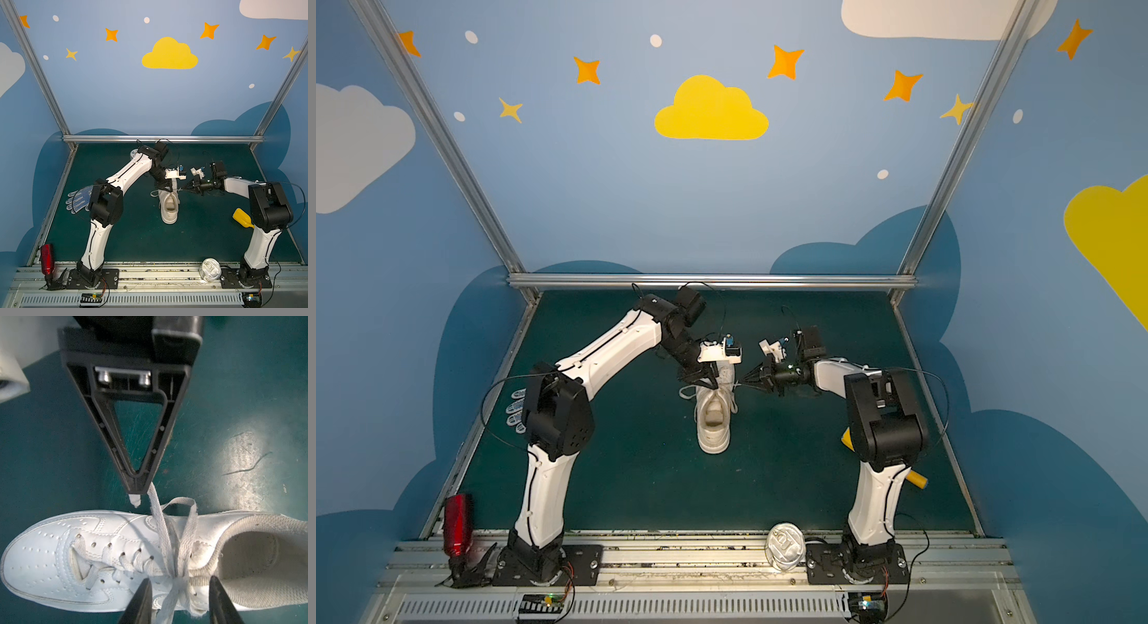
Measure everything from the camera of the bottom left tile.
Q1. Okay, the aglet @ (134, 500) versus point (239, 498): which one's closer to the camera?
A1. That would be the aglet @ (134, 500).

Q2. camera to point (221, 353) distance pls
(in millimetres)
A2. Roughly 245 millimetres from the viewpoint.

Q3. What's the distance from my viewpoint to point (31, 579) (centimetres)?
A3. It's 16.7 centimetres away.

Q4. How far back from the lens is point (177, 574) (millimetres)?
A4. Somewhere near 118 millimetres.

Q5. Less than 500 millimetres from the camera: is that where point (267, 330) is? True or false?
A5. True

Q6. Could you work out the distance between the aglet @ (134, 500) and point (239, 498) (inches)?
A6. Just about 5.9 inches.

